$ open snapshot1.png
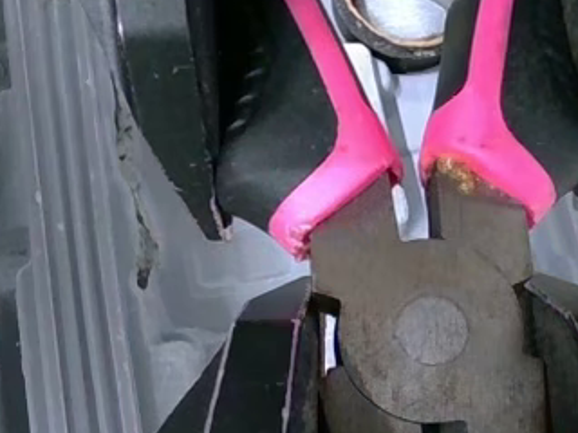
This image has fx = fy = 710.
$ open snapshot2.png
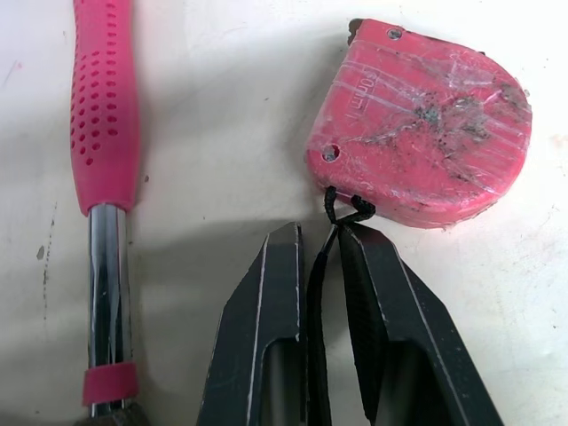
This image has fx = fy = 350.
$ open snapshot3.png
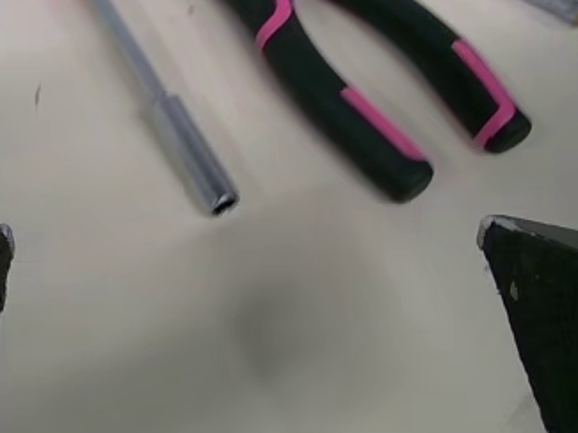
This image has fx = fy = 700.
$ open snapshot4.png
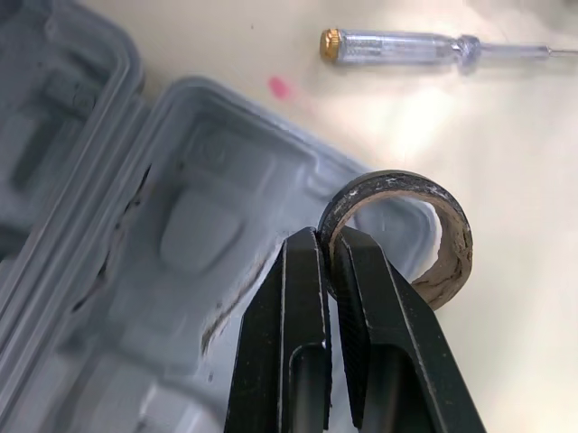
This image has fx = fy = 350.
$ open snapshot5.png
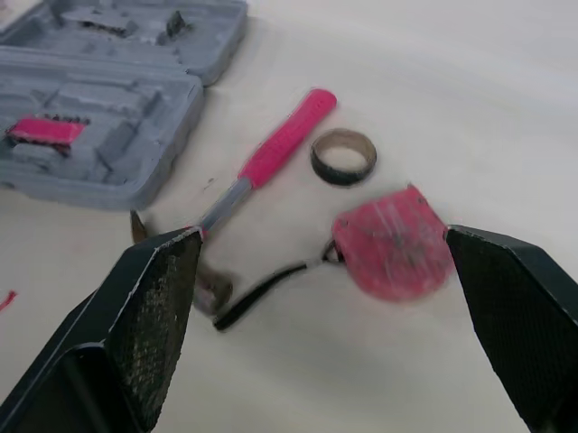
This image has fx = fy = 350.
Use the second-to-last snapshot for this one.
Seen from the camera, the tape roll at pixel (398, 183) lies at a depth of 82 millimetres.
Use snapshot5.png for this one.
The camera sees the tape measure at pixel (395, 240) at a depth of 188 millimetres.
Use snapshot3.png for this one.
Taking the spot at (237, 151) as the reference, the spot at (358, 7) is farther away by 32 millimetres.
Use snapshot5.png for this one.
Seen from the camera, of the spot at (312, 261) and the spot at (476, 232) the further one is the spot at (312, 261).
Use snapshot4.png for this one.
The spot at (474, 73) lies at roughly 165 millimetres from the camera.
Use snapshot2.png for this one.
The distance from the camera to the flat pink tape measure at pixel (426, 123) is 95 millimetres.
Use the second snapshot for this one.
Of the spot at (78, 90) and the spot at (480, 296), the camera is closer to the spot at (480, 296).
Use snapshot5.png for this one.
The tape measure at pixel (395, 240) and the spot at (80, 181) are 185 millimetres apart.
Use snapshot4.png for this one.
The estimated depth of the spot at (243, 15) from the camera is 148 millimetres.
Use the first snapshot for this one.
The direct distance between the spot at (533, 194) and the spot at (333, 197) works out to 24 millimetres.
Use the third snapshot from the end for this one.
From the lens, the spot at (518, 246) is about 99 millimetres away.
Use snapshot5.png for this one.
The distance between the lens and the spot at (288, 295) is 187 millimetres.
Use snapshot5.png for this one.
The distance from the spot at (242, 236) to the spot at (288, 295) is 46 millimetres.
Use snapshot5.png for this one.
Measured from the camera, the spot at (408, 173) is 241 millimetres away.
